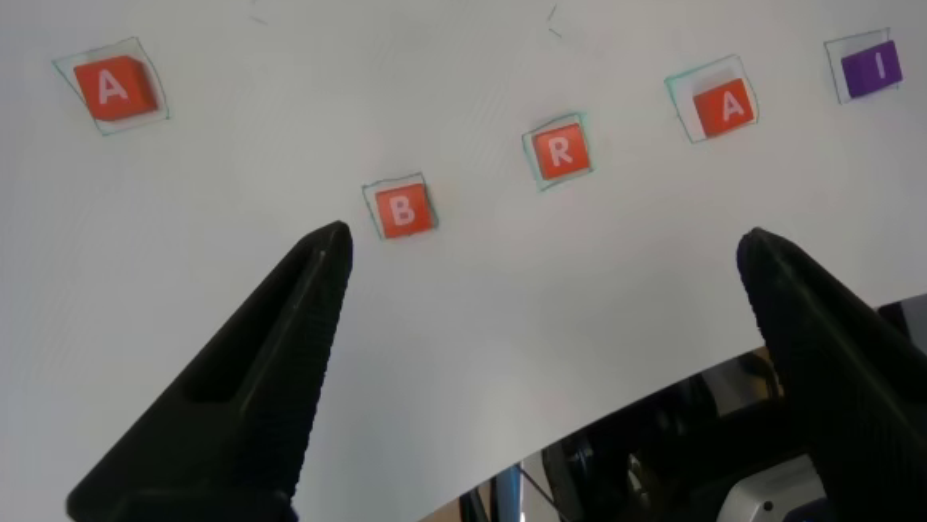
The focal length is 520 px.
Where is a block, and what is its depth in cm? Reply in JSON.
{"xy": [112, 79], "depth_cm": 29.1}
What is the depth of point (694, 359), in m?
0.374
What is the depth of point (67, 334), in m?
0.316
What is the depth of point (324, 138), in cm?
32.4
